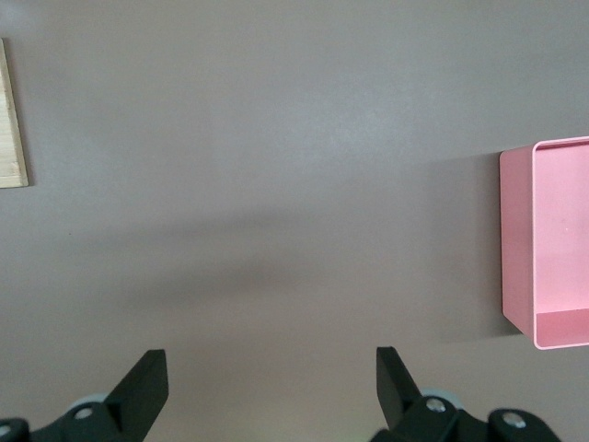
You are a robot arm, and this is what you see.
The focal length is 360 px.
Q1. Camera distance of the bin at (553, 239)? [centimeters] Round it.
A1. 62 centimeters

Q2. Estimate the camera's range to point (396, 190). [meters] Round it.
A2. 0.61 meters

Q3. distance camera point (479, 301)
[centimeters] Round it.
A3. 64 centimeters

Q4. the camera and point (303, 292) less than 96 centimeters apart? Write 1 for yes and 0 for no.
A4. 1

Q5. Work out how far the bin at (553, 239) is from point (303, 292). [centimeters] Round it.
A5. 45 centimeters

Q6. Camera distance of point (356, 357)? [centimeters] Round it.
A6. 66 centimeters

